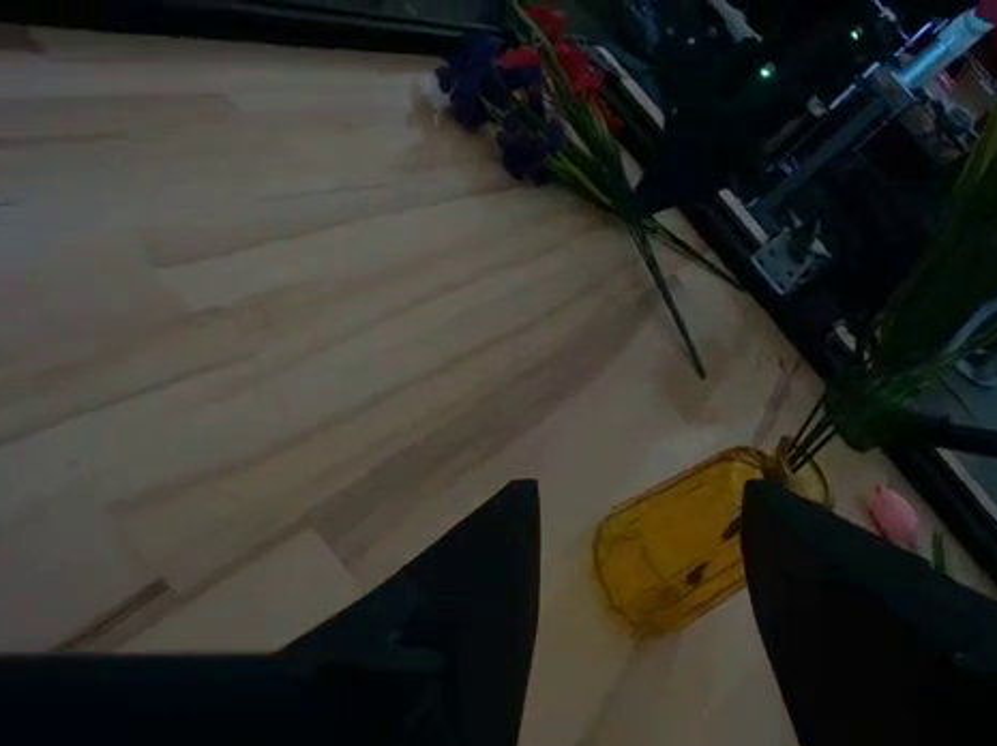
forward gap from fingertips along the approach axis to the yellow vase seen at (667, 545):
17.9cm
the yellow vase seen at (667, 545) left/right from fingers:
right 3.0cm
